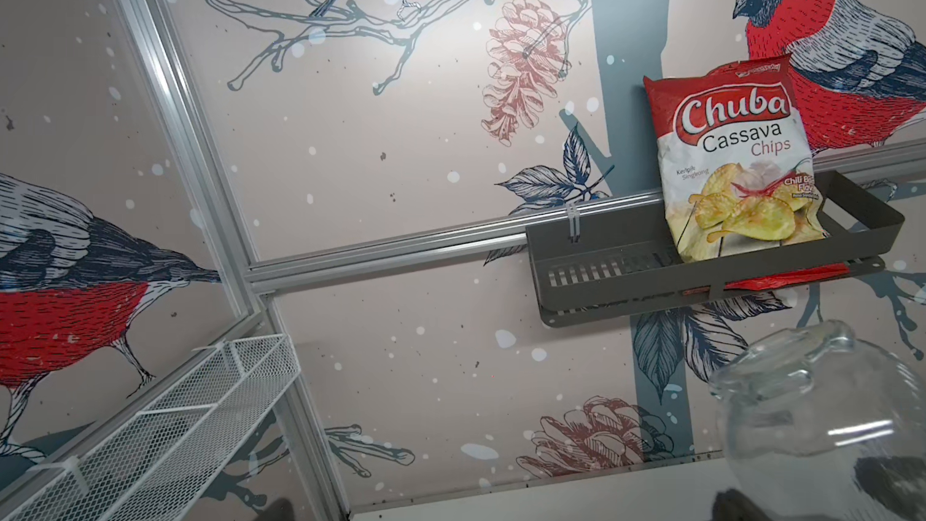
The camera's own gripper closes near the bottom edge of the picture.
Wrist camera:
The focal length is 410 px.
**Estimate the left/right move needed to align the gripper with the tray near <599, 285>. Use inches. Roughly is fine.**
From here, 4 inches right.

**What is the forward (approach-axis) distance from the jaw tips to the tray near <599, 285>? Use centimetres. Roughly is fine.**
About 34 centimetres, forward only.

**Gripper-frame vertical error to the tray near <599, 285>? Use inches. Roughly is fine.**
Shift 5 inches down.

